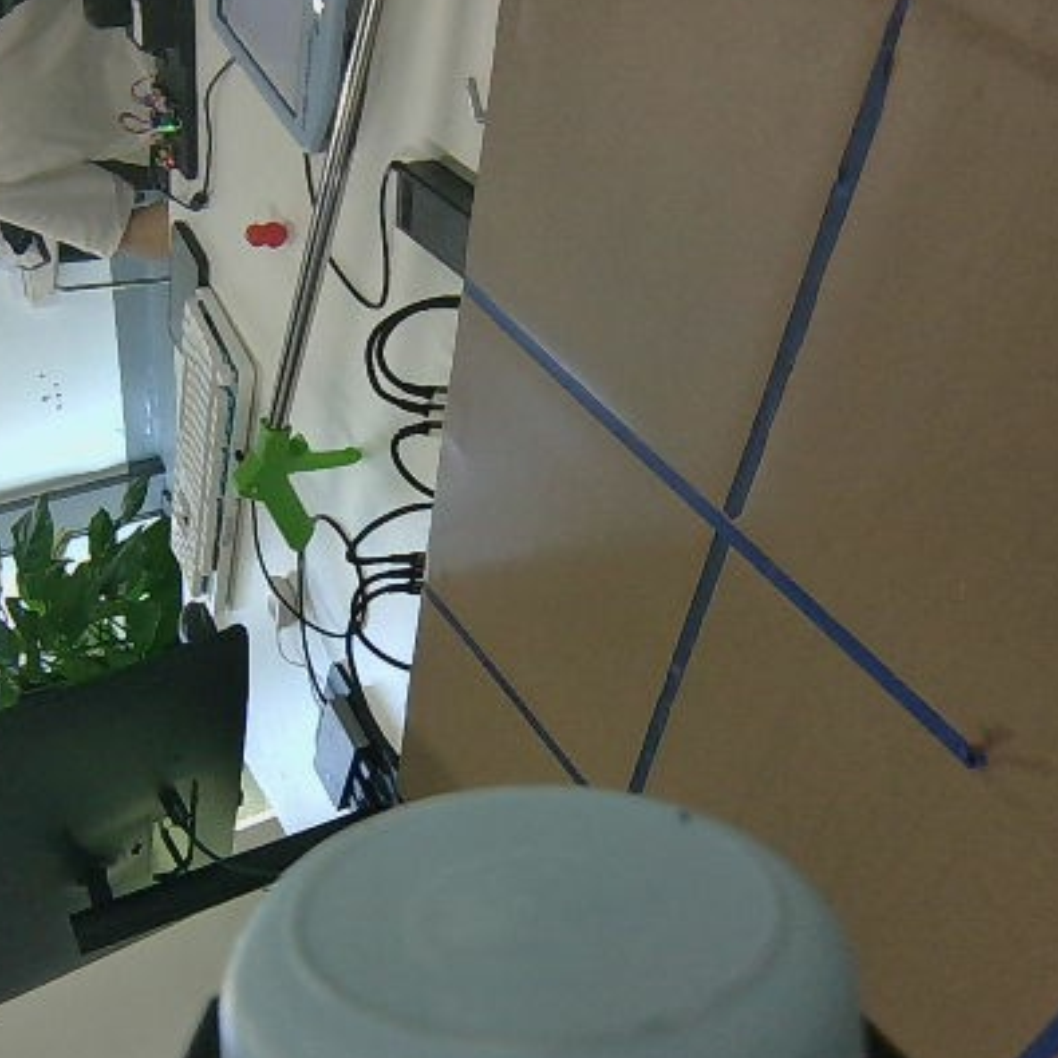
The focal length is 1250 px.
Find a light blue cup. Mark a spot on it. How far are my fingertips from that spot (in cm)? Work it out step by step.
Where the fingertips would meet: pixel (528, 1048), depth ~ 16.0 cm
Light blue cup: pixel (529, 1013), depth ~ 10.2 cm
Ahead = object depth - fingertip depth = 10.2 - 16.0 = -5.8 cm
Right of the fingertips ~ -0.4 cm
Down from the fingertips ~ -2.4 cm
Straight-line distance = sqrt(ahead**2 + right**2 + down**2) = sqrt((-5.8)**2 + (-0.4)**2 + (-2.4)**2) = 6.3 cm
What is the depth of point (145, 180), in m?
1.639
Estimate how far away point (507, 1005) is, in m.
0.103
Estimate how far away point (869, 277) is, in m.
0.472
